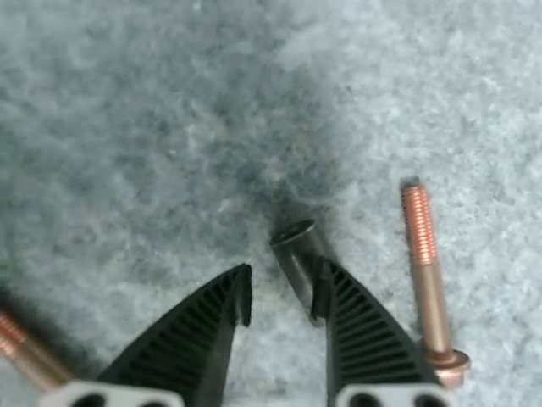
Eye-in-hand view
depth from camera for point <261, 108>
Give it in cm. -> 12.5 cm
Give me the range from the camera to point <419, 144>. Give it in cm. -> 13.8 cm
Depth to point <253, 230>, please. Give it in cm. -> 12.8 cm
